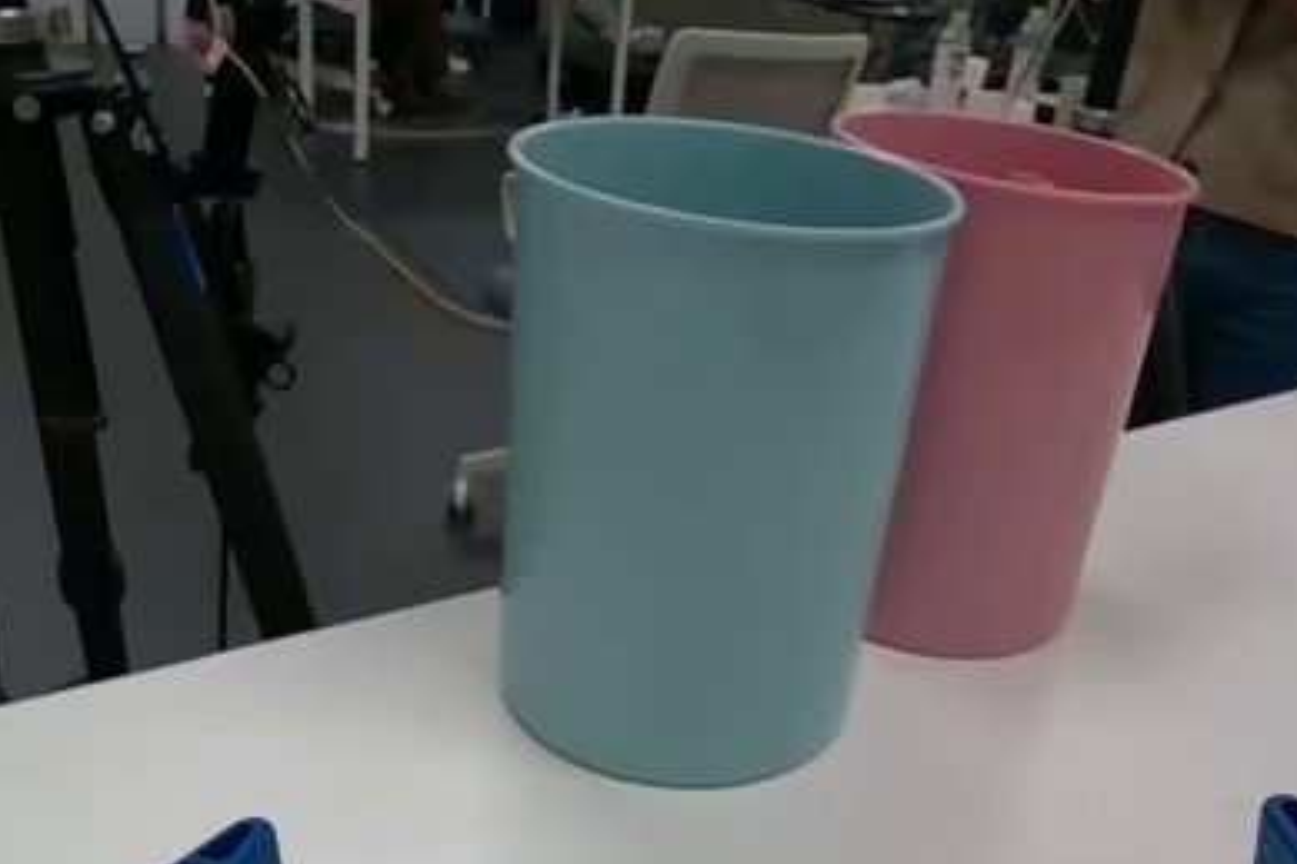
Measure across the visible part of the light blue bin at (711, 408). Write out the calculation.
Real size ≈ 13.1 cm
Edge pixels: (510, 449), (896, 455)
Apparent size = √((896 - 510)² + (455 - 449)²) = 386 px
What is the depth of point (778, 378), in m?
0.396
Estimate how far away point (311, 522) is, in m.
2.255
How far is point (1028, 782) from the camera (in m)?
0.505
